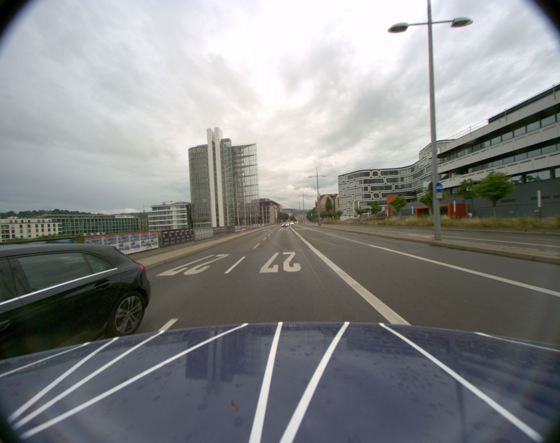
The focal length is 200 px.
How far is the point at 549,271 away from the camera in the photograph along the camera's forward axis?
599 centimetres

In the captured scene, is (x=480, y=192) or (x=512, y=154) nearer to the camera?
(x=480, y=192)

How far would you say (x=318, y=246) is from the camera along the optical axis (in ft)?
47.3

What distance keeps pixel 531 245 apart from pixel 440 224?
1535 centimetres

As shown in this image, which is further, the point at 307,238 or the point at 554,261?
the point at 307,238

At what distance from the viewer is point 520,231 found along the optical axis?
16.7 m

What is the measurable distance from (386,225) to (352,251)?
31982 mm

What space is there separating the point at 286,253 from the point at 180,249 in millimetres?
6668

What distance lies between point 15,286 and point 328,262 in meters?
8.44

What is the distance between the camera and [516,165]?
3317 cm

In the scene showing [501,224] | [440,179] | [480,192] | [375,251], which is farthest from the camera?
[440,179]

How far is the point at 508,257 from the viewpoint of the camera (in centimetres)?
738

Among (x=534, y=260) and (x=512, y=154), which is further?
(x=512, y=154)

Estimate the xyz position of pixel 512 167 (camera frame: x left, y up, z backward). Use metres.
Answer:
(-39.71, 9.56, -33.72)

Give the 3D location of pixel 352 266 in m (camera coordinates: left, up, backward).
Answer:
(-2.87, -1.70, -7.88)

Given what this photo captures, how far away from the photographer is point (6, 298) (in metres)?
1.68

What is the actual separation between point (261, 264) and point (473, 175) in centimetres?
5331

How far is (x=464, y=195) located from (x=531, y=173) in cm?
893

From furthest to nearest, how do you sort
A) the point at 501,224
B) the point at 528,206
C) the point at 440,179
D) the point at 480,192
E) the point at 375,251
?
the point at 440,179 → the point at 528,206 → the point at 480,192 → the point at 501,224 → the point at 375,251

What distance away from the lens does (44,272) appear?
2.07 meters

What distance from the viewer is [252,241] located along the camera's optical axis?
17.8 meters

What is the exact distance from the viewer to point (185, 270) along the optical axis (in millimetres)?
7590

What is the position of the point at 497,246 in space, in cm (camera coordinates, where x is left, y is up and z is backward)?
(-1248, -132, -1133)
